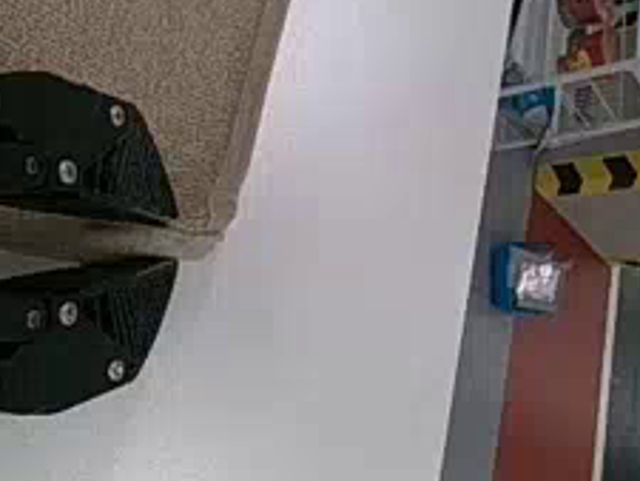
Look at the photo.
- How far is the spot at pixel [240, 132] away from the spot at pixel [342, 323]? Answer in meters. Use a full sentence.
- The estimated distance from the spot at pixel [342, 323] to the spot at pixel [240, 132] is 0.100 m.
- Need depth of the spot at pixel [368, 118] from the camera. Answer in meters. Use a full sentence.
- In camera coordinates, the spot at pixel [368, 118] has a depth of 0.308 m.
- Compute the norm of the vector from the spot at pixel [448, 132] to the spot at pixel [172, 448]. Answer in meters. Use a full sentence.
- The segment joining the spot at pixel [448, 132] and the spot at pixel [172, 448] has a length of 0.228 m.
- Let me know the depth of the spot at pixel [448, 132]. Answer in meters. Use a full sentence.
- The z-distance from the camera to the spot at pixel [448, 132] is 0.355 m.
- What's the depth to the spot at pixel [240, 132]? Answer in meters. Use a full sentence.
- The depth of the spot at pixel [240, 132] is 0.240 m.
